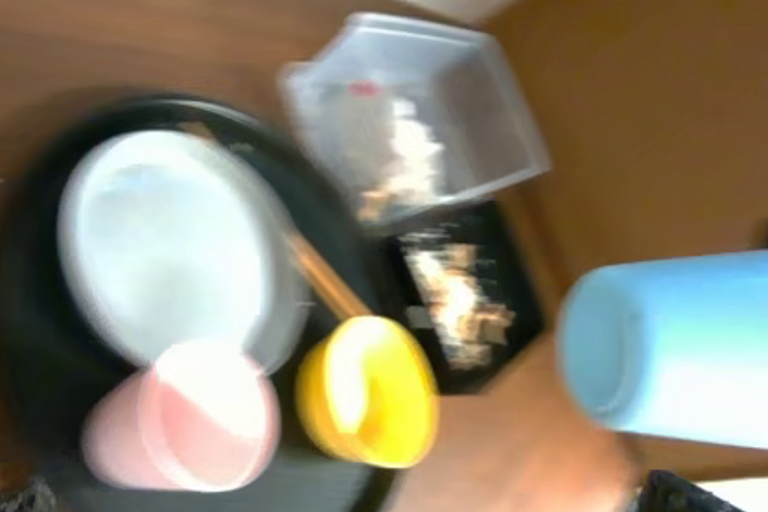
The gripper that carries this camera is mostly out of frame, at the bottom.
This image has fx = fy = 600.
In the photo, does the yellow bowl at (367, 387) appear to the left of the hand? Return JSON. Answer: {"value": false}
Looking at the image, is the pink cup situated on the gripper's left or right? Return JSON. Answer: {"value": "left"}
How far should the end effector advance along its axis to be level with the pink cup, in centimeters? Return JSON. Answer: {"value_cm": 19.4}
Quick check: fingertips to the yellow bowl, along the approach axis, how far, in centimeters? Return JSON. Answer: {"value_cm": 36.5}
